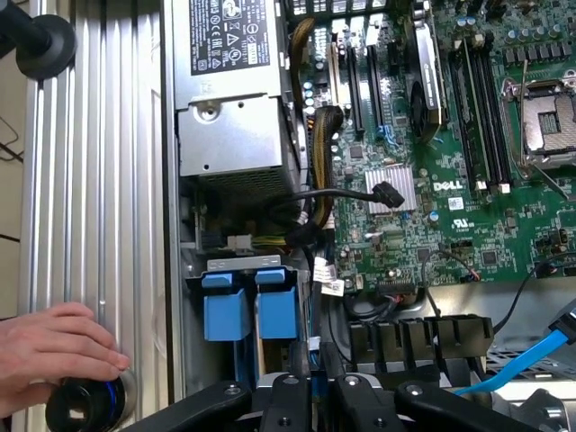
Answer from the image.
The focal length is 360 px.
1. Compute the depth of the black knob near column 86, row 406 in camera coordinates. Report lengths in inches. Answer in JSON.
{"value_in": 12.6}
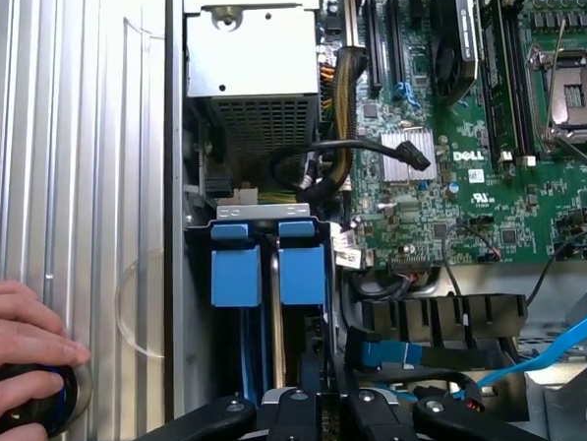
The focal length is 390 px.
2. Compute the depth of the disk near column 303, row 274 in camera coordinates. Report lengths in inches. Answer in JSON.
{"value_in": 7.2}
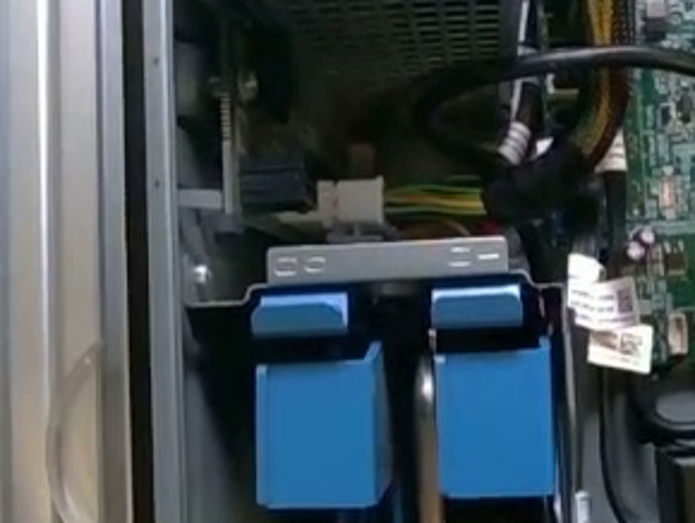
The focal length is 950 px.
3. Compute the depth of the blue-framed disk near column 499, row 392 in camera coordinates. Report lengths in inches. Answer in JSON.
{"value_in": 6.8}
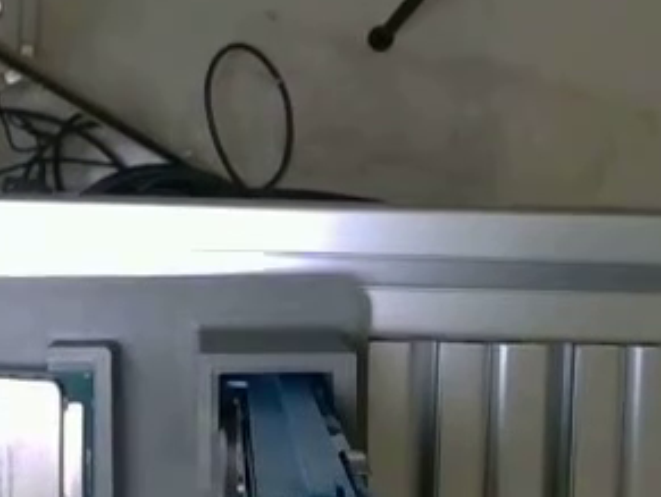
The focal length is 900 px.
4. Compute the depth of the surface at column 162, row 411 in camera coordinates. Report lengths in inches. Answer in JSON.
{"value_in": 9.7}
